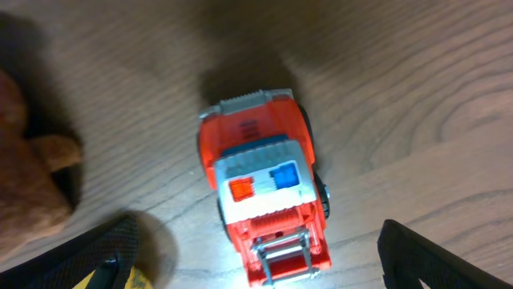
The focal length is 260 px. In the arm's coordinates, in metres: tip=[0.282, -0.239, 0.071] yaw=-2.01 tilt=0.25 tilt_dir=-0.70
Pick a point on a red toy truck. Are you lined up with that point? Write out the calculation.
Red toy truck: at (255, 145)
Where the gripper would land: (251, 220)
Offset right in the picture: about 0.002 m
Offset up in the picture: about 0.029 m
Picture right, in the arm's axes = (cos(yaw), sin(yaw)) = (cos(-2.01), sin(-2.01)) = (-0.425, -0.905)
Picture up, in the arm's axes = (-sin(yaw), cos(yaw)) = (0.905, -0.425)
Move = offset right * picture right + offset up * picture up = 0.002 * (-0.425, -0.905) + 0.029 * (0.905, -0.425) = (0.025, -0.014) m
New position = tip + move = (0.282, -0.239) + (0.025, -0.014) = (0.307, -0.253) m
Distance to move = sqrt(0.025^2 + (-0.014)^2) = 0.029 m
Lined up (within 0.02 m)? 0.029 >= 0.02, so no
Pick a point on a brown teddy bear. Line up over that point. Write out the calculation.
Brown teddy bear: at (34, 205)
Where the gripper would land: (251, 220)
Offset right in the picture: about -0.116 m
Offset up in the picture: about -0.008 m, after correcting for the viewing angle (in raw pixels, the point is above the landing spot)
Picture right, in the arm's axes = (cos(yaw), sin(yaw)) = (cos(-2.01), sin(-2.01)) = (-0.425, -0.905)
Picture up, in the arm's axes = (-sin(yaw), cos(yaw)) = (0.905, -0.425)
Move = offset right * picture right + offset up * picture up = -0.116 * (-0.425, -0.905) + (-0.008) * (0.905, -0.425) = (0.042, 0.108) m
New position = tip + move = (0.282, -0.239) + (0.042, 0.108) = (0.324, -0.131) m
Distance to move = sqrt(0.042^2 + 0.108^2) = 0.116 m
Lined up before the move (within 0.02 m)? 0.116 >= 0.02, so no
